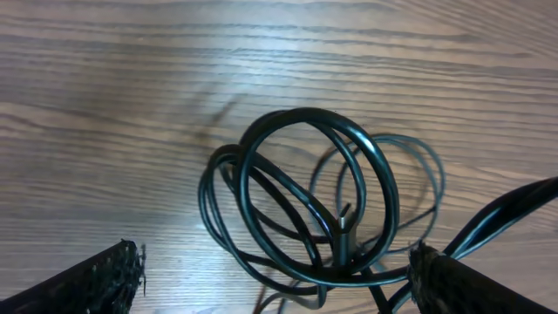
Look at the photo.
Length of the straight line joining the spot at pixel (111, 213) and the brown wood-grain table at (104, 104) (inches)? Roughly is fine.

Somewhere around 3 inches.

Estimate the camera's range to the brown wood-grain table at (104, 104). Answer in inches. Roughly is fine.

Looks like 8 inches.

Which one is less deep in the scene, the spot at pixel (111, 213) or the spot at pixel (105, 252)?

The spot at pixel (105, 252) is closer.

